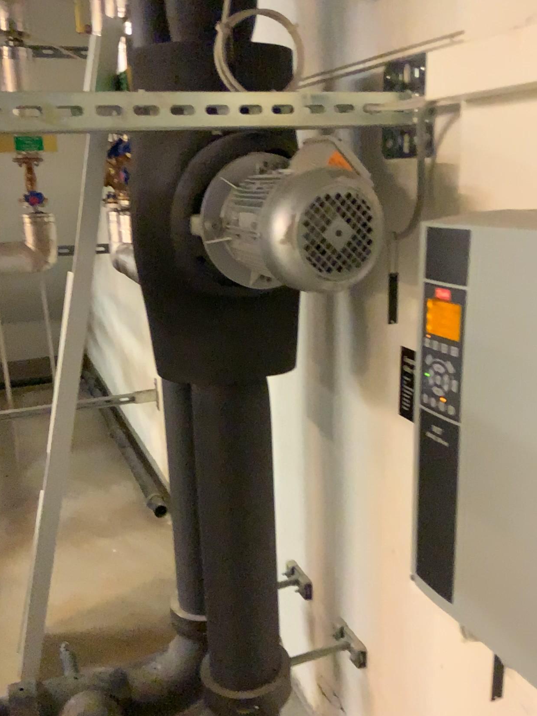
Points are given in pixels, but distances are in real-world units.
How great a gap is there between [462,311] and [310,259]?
0.26 metres

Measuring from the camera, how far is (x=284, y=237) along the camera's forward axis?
82 cm

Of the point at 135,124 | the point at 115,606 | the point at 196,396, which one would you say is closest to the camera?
the point at 135,124

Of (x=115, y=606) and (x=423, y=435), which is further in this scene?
(x=115, y=606)

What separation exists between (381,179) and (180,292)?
0.40 metres

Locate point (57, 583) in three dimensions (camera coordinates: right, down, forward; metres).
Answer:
(-0.82, 0.88, 2.68)

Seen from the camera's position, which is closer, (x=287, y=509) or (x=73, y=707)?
(x=73, y=707)

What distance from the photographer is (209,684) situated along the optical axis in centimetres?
144

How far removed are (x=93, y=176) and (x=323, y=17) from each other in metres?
0.77

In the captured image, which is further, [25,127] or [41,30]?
[41,30]

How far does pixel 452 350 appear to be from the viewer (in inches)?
26.3

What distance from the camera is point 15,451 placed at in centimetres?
397

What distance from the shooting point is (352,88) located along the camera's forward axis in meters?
1.21

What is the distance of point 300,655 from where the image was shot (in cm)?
156

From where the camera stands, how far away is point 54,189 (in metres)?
3.93

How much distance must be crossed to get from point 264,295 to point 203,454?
0.34 m

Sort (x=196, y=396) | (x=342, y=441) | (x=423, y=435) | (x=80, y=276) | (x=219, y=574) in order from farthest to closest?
(x=80, y=276) → (x=342, y=441) → (x=219, y=574) → (x=196, y=396) → (x=423, y=435)

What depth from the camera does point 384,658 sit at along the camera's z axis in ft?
4.67

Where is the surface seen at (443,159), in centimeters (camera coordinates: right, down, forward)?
(26, -30, 103)

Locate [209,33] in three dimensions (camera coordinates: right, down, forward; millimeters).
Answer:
(-90, -495, 1060)

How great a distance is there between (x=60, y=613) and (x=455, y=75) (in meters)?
2.33

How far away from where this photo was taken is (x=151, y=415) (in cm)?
349

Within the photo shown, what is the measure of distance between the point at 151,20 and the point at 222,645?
46.0 inches
